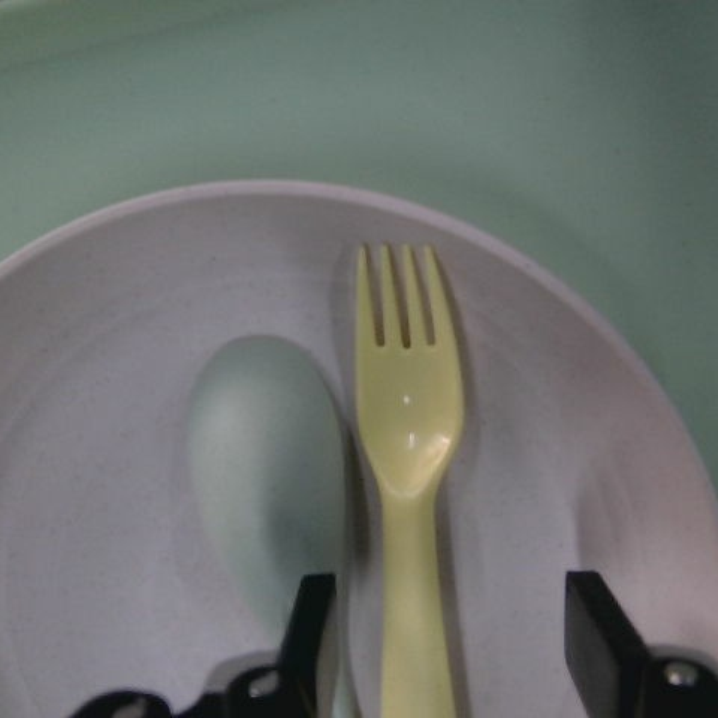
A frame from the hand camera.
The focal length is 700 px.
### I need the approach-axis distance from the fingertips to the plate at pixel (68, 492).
0.9 cm

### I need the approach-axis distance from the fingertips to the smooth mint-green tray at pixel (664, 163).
1.6 cm

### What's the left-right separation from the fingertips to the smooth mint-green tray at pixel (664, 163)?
5.1 cm right

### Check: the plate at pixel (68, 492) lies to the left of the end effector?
yes

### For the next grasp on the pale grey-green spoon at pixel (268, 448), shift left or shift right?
left

